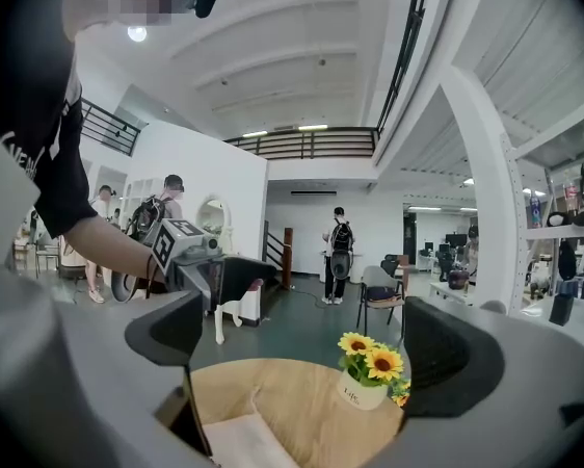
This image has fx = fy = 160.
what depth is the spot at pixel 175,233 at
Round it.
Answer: approx. 8 inches
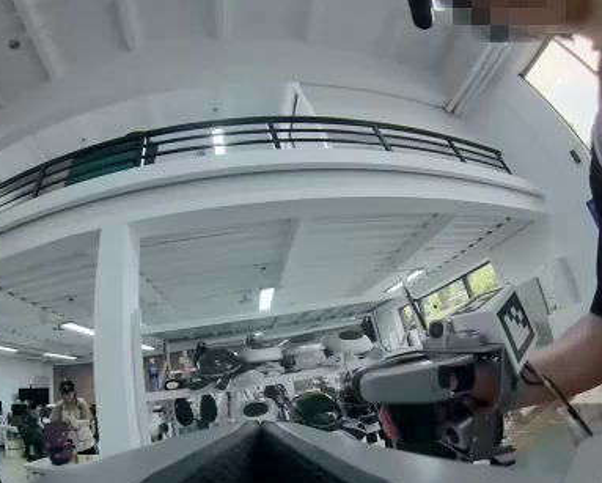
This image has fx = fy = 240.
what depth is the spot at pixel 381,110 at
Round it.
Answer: approx. 132 inches
